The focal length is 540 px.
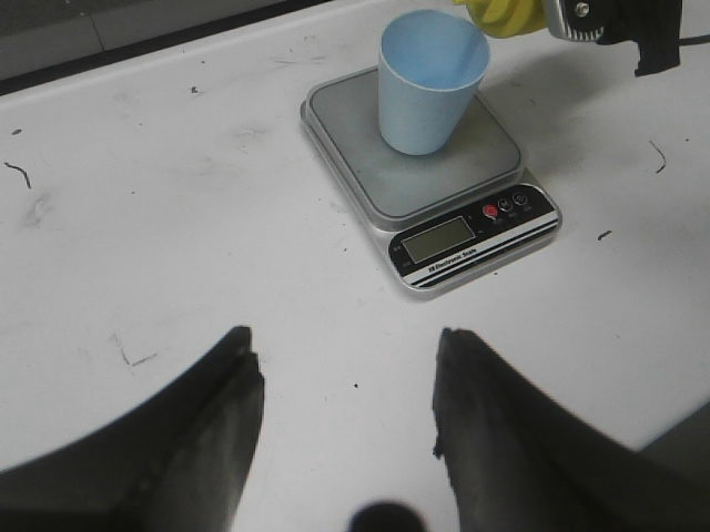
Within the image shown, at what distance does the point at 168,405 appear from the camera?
84 mm

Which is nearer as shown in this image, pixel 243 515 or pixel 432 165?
pixel 243 515

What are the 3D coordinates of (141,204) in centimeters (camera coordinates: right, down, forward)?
(-16.7, -2.9, 42.7)

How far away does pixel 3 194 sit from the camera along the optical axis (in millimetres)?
421

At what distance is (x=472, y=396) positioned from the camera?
98 mm

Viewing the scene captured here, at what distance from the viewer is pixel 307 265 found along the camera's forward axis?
16.17 inches

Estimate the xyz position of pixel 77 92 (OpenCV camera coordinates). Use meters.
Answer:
(-0.243, -0.130, 0.478)

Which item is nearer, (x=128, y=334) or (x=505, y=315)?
(x=128, y=334)

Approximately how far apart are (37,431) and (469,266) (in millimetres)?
304

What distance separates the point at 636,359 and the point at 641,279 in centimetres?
6.8

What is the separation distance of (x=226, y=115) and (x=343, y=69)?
0.398 feet

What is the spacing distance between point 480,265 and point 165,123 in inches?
11.39

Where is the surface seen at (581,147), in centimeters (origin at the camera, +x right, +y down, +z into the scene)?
(20.3, -8.4, 49.1)

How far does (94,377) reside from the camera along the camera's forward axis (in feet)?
1.18

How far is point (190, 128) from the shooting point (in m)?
0.47

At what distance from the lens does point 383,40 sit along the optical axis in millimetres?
372

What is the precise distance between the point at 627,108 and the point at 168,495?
1.819 ft

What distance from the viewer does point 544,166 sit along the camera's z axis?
0.48 m

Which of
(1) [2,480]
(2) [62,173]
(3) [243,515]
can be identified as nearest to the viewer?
(1) [2,480]

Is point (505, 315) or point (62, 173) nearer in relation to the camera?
point (505, 315)

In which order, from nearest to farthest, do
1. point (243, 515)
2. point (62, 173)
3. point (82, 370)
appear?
point (243, 515) → point (82, 370) → point (62, 173)

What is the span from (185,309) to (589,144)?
0.37m

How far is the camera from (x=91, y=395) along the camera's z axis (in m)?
0.35
